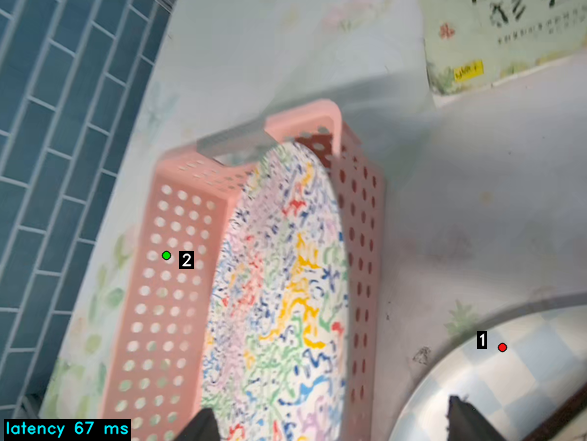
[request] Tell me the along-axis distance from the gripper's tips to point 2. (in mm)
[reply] 218
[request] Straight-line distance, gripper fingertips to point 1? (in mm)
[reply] 143
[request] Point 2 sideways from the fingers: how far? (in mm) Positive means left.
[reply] 160
